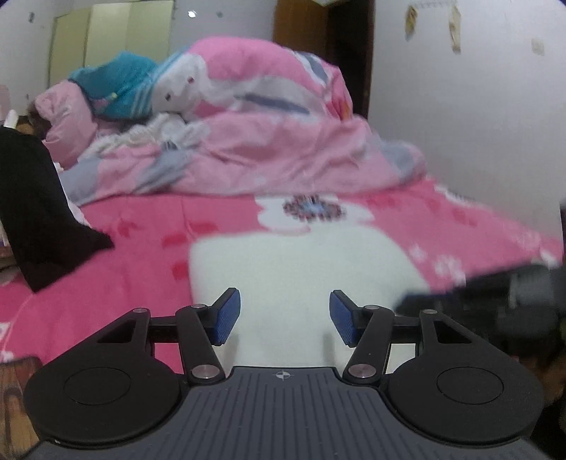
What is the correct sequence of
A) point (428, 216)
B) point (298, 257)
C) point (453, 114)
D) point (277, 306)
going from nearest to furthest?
point (277, 306), point (298, 257), point (428, 216), point (453, 114)

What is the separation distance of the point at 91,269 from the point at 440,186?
40.00 inches

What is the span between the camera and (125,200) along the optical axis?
538mm

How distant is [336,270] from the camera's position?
0.834 feet

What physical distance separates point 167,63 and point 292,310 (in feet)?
2.859

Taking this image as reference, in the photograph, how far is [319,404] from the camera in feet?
0.163

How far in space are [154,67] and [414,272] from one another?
94.4cm

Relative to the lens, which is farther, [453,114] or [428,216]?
[453,114]

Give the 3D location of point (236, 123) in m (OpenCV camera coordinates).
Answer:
(-0.128, -0.301, 0.669)

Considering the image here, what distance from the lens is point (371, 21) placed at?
5.333 feet

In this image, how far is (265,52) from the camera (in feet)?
2.409

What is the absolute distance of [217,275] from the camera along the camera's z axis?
0.253 metres

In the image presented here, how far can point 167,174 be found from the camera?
0.572 m

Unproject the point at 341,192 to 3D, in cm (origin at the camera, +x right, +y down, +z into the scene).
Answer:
(14.1, -10.4, 64.0)

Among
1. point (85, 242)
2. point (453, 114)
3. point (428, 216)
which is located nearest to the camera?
point (85, 242)

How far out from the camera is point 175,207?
512 millimetres

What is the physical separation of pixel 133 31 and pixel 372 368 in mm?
2289

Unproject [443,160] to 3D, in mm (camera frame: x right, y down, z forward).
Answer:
(1025, -475, 1447)

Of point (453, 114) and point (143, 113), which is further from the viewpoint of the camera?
point (453, 114)

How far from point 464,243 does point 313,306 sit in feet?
1.328

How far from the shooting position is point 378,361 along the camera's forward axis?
0.066m

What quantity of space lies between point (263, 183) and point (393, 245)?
14.73 inches

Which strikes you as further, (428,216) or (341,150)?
(341,150)
